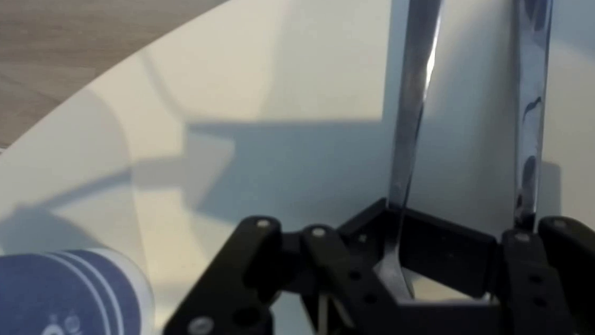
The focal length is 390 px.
<question>Give me the range from the camera to the fork at (533, 85). Use centimeters.</question>
<answer>Roughly 14.8 centimeters.</answer>
<question>farther from camera: pixel (357, 31) than pixel (10, 248)?</question>
<answer>No</answer>
<question>Give me the range from the camera to the spoon at (416, 79). Use centimeters.</question>
<answer>Roughly 16.0 centimeters.</answer>
